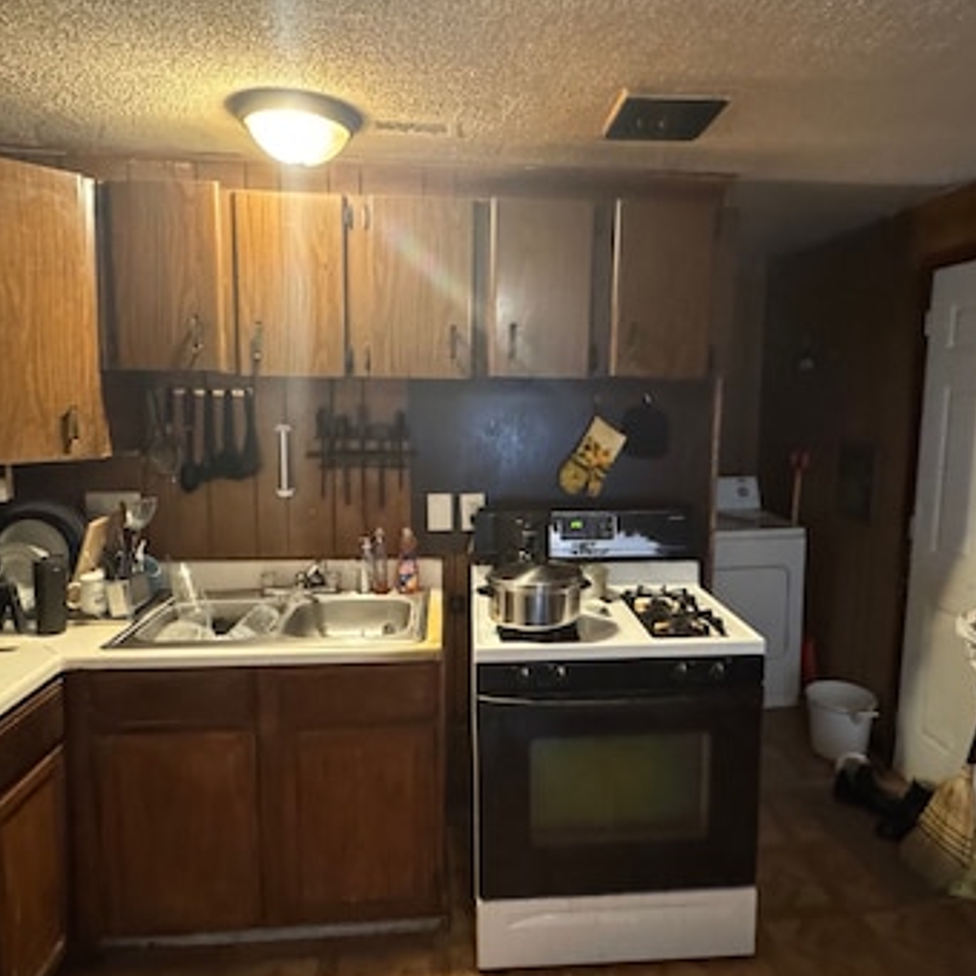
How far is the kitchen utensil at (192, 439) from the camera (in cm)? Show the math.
Endpoints: (190, 386), (190, 492)
True span ≈ 35.6 cm
Span in pixels = 492 − 386 = 106 px
Focal length ≈ 710 px
Depth = focal length × true span ÷ span in pixels = 710 × 35.6 ÷ 106 = 238.5 cm
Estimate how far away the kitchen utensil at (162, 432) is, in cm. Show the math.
Endpoints: (158, 386), (168, 477)
True span ≈ 30.2 cm
Span in pixels = √((168 − 158)² + (477 − 386)²) = 92 px
Depth = focal length × true span ÷ span in pixels = 710 × 30.2 ÷ 92 = 233.1 cm
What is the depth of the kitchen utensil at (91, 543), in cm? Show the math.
Endpoints: (103, 515), (85, 575)
True span ≈ 19.3 cm
Span in pixels = √((103 − 85)² + (575 − 515)²) = 63 px
Depth = focal length × true span ÷ span in pixels = 710 × 19.3 ÷ 63 = 217.5 cm
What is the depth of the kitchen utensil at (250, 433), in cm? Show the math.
Endpoints: (250, 386), (250, 478)
True span ≈ 31.0 cm
Span in pixels = 478 − 386 = 92 px
Depth = focal length × true span ÷ span in pixels = 710 × 31.0 ÷ 92 = 239.2 cm
